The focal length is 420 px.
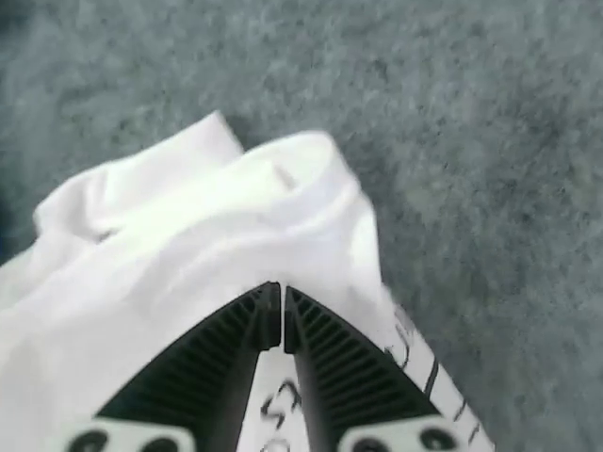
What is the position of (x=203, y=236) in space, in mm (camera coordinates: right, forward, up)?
(-34, 134, -3)

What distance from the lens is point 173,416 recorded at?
0.267ft

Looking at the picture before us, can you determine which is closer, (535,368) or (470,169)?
(470,169)

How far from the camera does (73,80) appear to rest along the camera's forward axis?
0.438 feet

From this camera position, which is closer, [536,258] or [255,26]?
[255,26]

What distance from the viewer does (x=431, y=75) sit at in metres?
0.14

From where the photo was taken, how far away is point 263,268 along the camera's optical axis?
139mm

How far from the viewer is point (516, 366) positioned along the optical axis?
17.9 cm

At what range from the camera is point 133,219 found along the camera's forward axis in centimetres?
13.4

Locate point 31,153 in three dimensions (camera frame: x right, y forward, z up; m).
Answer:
(-0.090, 0.138, 0.024)

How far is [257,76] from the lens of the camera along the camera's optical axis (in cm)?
13.9

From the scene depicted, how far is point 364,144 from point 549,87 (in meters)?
0.07

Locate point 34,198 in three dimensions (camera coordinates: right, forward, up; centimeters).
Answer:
(-9.2, 14.2, 0.9)

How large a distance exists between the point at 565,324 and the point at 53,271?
0.19m

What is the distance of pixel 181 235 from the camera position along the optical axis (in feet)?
0.44

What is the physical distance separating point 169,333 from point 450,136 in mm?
118

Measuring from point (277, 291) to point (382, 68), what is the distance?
0.266ft

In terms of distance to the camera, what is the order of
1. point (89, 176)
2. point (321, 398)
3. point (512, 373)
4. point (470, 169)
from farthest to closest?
point (512, 373)
point (470, 169)
point (89, 176)
point (321, 398)

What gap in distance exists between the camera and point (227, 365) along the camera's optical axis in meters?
0.10

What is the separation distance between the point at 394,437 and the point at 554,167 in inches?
5.00

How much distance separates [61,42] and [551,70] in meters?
0.16

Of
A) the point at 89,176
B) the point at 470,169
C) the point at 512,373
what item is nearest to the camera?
the point at 89,176

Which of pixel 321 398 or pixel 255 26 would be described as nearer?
pixel 321 398
